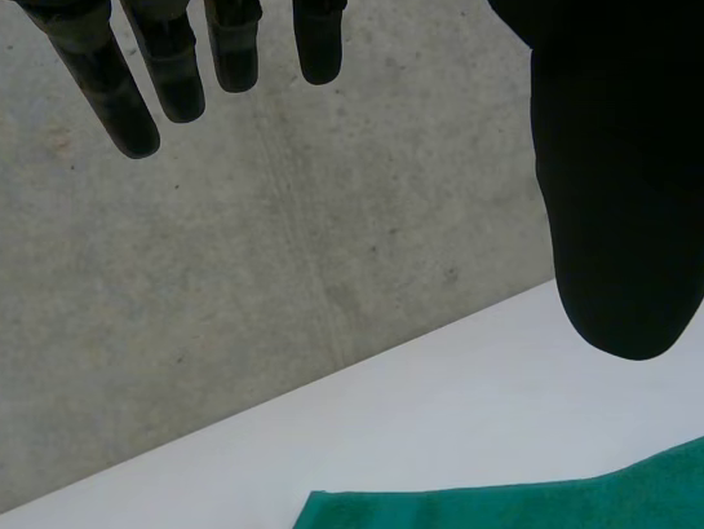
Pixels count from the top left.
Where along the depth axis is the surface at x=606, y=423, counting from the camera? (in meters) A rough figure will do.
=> Roughly 0.44 meters
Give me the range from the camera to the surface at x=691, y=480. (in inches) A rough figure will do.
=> Roughly 13 inches
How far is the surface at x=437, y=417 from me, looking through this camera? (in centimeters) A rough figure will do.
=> Roughly 54 centimeters
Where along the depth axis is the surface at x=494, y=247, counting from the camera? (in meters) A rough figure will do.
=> Roughly 0.82 meters
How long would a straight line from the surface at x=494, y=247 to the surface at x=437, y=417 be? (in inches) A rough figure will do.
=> Roughly 14 inches
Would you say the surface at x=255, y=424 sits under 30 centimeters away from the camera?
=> No
